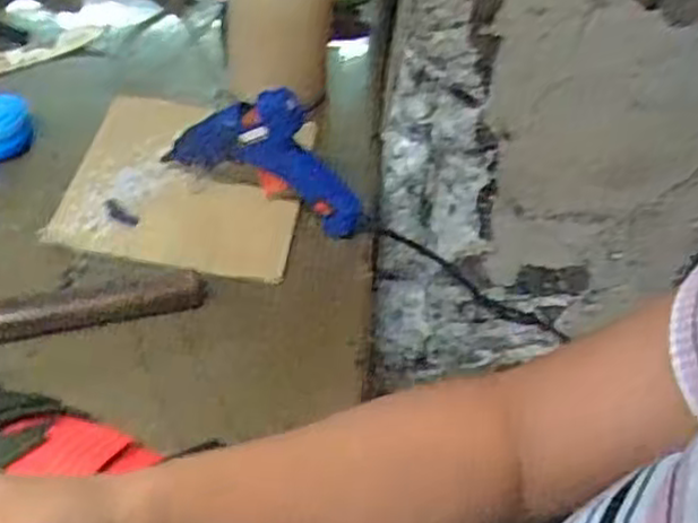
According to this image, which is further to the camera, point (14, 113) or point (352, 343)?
point (14, 113)

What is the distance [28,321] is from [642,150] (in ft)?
1.20

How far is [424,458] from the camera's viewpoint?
0.37 m

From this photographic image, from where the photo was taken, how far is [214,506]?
324 millimetres

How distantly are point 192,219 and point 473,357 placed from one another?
24.8 centimetres

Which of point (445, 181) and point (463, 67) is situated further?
point (445, 181)

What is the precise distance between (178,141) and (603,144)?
0.27m

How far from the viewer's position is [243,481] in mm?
333

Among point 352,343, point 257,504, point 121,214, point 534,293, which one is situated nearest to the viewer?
point 257,504

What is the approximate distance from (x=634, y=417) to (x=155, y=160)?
1.170 feet

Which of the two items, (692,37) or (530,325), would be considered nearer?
(692,37)

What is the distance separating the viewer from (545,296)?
0.59 m

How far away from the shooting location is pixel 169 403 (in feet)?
1.47

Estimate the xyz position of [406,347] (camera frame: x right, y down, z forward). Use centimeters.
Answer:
(4.4, 6.8, 65.6)

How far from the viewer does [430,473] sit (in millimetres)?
367

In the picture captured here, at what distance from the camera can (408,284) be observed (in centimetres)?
63.6

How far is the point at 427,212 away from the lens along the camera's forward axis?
0.60 metres

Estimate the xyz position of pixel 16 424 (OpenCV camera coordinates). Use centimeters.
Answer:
(-16.0, 7.9, 37.8)

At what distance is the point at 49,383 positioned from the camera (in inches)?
17.21

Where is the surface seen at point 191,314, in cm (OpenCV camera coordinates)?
(-9.3, 3.1, 47.5)

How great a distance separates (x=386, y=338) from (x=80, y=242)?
0.829 feet

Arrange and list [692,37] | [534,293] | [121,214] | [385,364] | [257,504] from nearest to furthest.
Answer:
1. [257,504]
2. [692,37]
3. [121,214]
4. [534,293]
5. [385,364]

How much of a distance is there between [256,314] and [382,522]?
165 mm
